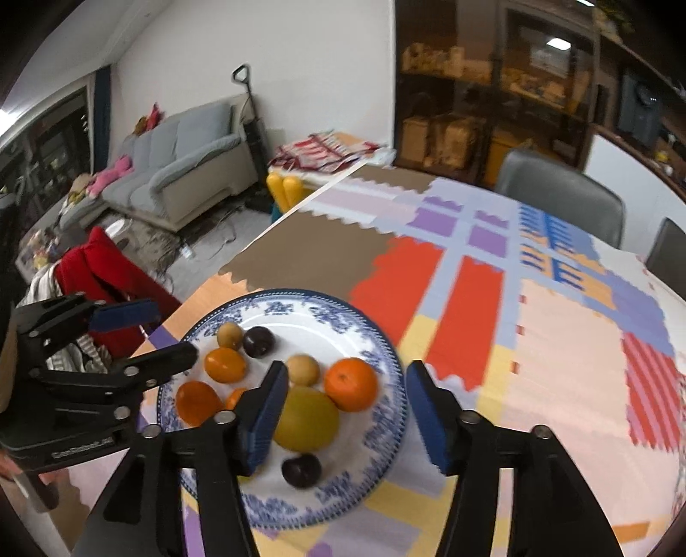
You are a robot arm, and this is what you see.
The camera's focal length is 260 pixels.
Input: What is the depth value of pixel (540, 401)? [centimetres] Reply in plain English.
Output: Around 18.1 cm.
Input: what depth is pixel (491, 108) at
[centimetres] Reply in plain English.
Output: About 75.0 cm.
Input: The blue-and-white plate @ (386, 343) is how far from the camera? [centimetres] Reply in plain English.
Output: It's about 21.9 cm away.
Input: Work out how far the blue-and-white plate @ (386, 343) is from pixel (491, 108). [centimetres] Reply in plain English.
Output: It comes to 110.4 cm.
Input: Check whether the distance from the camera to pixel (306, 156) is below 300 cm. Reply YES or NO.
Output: YES
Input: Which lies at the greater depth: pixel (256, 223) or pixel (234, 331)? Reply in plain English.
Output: That's pixel (256, 223).
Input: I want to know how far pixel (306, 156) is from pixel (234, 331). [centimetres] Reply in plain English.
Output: They're about 120.1 cm apart.
